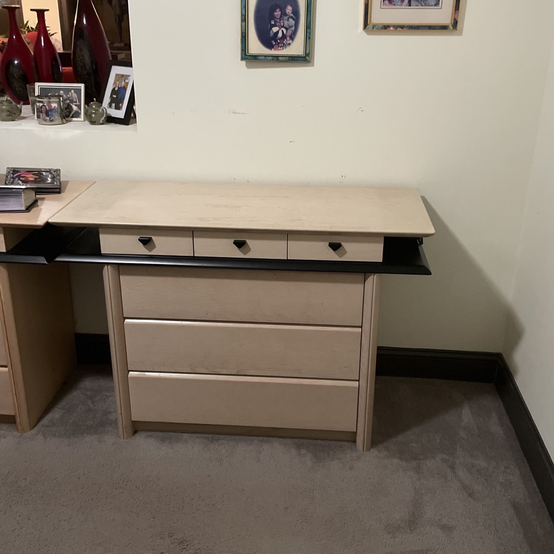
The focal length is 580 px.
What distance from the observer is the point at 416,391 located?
2.29 metres

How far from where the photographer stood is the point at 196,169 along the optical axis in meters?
2.17

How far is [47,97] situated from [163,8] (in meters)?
0.55

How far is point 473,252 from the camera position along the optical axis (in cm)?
220

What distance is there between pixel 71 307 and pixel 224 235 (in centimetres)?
100

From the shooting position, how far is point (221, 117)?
209 cm

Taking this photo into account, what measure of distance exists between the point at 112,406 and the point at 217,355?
1.91 ft

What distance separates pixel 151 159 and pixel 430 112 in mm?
1020

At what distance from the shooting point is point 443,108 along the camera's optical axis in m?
2.01

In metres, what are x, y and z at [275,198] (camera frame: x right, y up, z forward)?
(-0.01, 0.26, 1.95)

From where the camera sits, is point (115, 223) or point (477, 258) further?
point (477, 258)

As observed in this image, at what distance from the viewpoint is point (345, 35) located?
6.40 ft

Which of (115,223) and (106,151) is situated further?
(106,151)

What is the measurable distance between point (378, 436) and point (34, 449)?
1.17 meters

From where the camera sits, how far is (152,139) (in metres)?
2.14

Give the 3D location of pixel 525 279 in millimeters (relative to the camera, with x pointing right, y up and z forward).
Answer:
(880, -9, 2066)

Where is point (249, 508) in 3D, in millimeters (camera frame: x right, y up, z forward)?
(-82, -685, 1729)

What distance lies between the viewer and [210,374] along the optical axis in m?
1.91

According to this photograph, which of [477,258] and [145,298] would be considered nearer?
[145,298]

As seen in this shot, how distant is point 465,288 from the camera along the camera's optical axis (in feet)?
7.39

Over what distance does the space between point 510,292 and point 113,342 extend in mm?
1472
